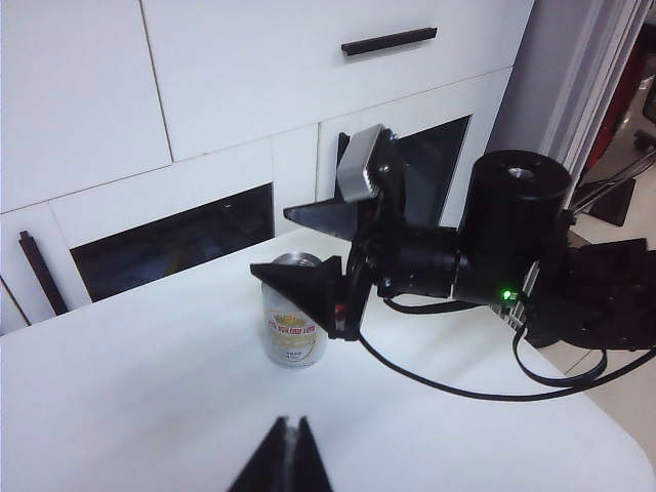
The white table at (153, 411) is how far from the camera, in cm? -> ~44.2 cm.
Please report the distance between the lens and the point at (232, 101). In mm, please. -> ~531 mm.
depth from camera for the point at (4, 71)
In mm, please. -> ~387 mm.
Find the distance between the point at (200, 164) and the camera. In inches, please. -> ~22.0 in.
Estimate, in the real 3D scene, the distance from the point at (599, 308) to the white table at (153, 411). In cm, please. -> ~38.8 cm.
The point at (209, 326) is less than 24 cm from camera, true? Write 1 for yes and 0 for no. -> 0
